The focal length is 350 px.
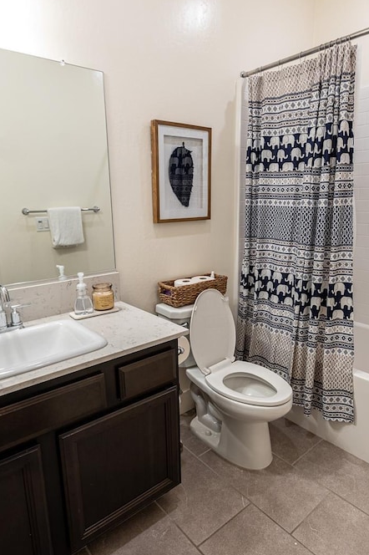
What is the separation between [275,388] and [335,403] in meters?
0.39

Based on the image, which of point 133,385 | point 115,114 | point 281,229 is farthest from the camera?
point 281,229

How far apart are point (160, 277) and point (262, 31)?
169 centimetres

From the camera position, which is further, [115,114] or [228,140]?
[228,140]

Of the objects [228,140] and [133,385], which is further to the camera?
[228,140]

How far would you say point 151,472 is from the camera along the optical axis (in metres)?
1.50

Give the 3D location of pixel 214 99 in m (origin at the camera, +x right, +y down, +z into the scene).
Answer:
(0.19, -1.06, 2.08)

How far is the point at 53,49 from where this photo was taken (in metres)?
1.53

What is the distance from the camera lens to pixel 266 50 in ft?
7.34

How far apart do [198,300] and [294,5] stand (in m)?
2.11

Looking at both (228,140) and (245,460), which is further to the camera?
(228,140)

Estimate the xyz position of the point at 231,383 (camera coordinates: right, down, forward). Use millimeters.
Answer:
(277, 613, 2038)

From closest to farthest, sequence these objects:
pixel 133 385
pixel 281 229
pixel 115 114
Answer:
pixel 133 385, pixel 115 114, pixel 281 229

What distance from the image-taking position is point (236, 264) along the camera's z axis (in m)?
2.42

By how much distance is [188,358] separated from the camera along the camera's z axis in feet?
6.78

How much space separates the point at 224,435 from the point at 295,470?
405 millimetres

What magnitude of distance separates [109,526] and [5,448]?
0.59 metres

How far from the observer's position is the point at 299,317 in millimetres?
1967

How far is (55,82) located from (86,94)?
0.14 meters

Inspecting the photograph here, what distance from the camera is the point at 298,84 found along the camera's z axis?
1883mm

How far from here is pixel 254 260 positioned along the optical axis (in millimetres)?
2253

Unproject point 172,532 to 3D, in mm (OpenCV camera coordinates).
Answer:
(-50, 1095, 1528)

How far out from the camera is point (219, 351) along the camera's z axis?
210cm
